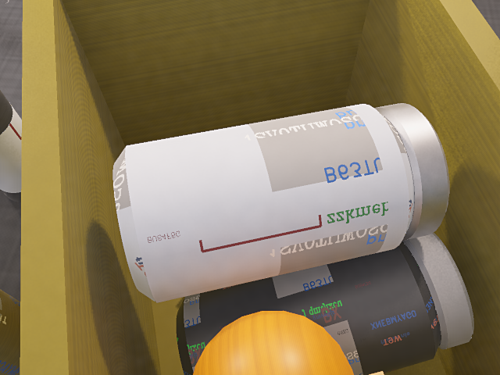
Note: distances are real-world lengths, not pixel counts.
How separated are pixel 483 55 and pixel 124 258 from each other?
20.0cm

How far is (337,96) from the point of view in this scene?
35.8 centimetres

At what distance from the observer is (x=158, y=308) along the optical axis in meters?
0.313

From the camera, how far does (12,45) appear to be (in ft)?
1.453

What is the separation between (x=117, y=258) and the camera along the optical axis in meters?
0.237

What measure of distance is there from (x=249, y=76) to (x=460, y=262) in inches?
6.86

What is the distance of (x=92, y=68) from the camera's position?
279mm

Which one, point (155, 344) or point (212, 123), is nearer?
point (155, 344)

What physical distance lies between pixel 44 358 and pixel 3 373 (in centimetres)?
16.7

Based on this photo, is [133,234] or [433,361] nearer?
[133,234]

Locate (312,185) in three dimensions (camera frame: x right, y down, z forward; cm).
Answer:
(2.3, -0.1, 17.1)

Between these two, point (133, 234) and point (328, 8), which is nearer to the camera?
point (133, 234)

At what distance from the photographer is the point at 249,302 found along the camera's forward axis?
0.211 metres

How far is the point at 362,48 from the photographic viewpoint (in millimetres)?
311

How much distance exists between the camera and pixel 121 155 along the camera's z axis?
7.15 inches

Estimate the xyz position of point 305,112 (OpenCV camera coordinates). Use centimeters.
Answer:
(4.3, -5.8, 36.6)

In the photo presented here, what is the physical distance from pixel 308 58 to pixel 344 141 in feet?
0.501
